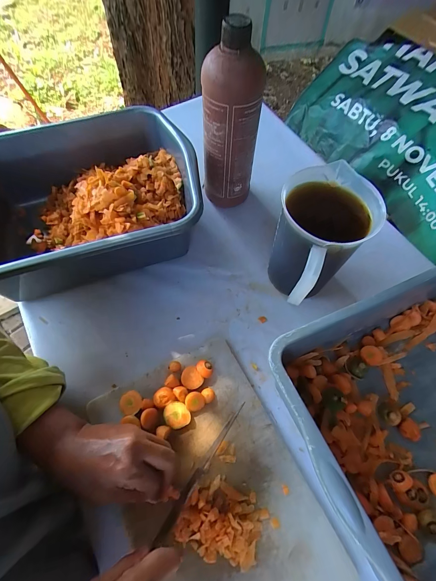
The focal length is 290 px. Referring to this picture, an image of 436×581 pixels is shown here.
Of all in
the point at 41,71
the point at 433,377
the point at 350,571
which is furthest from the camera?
the point at 41,71

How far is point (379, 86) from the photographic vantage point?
706 millimetres

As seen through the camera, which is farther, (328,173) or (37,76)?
(37,76)

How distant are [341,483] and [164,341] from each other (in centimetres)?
26.3

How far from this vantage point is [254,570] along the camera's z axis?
289 millimetres

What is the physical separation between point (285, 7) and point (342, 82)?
32.8 cm

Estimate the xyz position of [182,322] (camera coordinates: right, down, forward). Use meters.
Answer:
(-0.053, 0.048, 0.429)

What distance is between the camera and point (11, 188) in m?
0.490

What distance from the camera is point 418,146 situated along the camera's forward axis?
2.014 feet

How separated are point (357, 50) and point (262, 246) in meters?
0.688

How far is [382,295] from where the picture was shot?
32.2cm

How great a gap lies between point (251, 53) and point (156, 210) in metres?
0.229

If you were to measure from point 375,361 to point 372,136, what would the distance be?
569mm

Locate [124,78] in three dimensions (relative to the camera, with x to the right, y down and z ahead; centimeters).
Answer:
(-37.1, -83.8, 114.6)

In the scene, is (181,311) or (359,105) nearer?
(181,311)

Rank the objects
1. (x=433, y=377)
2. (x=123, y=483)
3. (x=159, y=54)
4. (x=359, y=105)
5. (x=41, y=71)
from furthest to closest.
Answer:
(x=41, y=71)
(x=159, y=54)
(x=359, y=105)
(x=433, y=377)
(x=123, y=483)

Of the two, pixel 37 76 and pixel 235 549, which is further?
pixel 37 76

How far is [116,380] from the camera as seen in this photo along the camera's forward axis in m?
0.382

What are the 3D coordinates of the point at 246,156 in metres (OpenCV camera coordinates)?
(0.043, -0.204, 0.442)

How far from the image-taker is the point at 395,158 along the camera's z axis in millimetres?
649

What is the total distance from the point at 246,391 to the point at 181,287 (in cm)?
18.5

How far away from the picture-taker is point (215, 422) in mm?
355

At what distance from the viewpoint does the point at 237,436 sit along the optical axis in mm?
348
